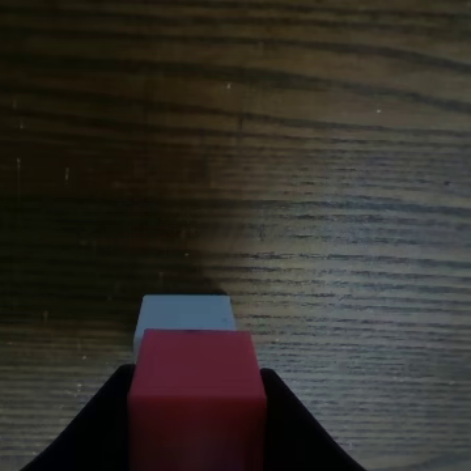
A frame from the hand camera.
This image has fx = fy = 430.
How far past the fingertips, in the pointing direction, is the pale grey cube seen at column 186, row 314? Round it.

Around 1 in to go.

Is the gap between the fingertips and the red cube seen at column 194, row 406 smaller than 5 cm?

yes

